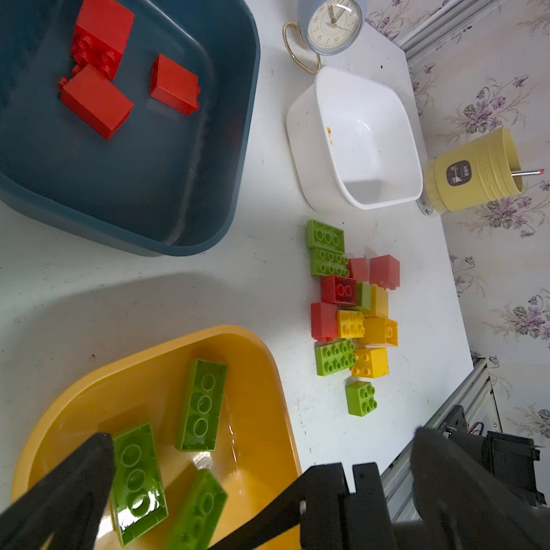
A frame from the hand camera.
The chunky red plastic brick seen at (x=105, y=19) is located 285mm from the end effector's fingertips.
Right now, the shallow yellow-orange plastic tray seen at (x=130, y=394) is 171mm from the gripper tips.
Along the gripper's pointing direction, the deep blue-grey plastic tray seen at (x=142, y=191) lies ahead of the fingertips by 197mm.
